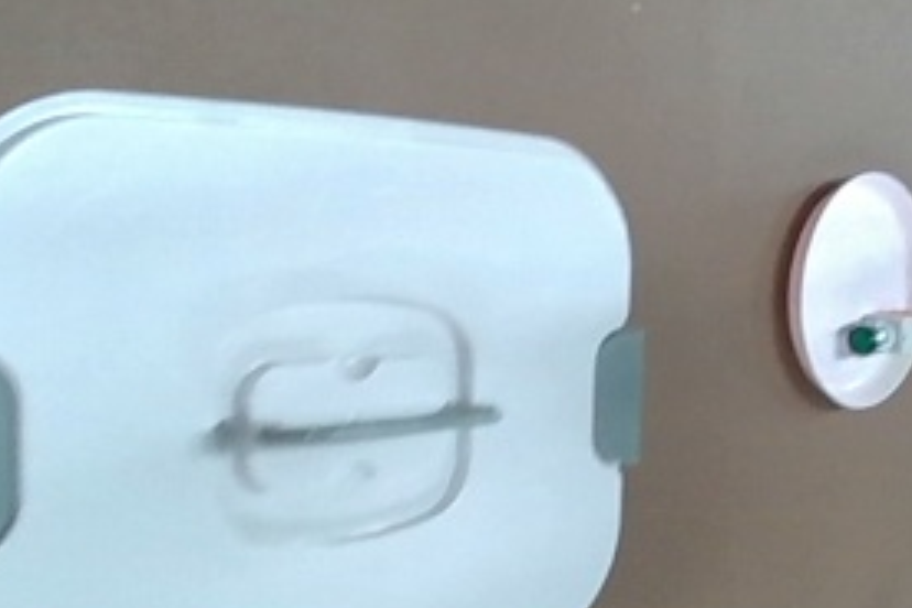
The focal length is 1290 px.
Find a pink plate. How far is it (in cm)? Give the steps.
Location: (840, 249)
Endpoints: (860, 176), (860, 408)
Span in pixels = 408 - 176 = 232 px
Actual span ≈ 18.2 cm
Distance = focal length * actual span / span in pixels = 1290 * 18.2 / 232 = 101.2 cm
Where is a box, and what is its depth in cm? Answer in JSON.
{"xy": [249, 421], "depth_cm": 47.7}
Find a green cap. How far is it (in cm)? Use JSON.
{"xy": [874, 338], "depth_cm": 101.1}
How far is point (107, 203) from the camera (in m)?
0.433
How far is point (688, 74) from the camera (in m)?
0.864
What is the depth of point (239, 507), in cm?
47.8
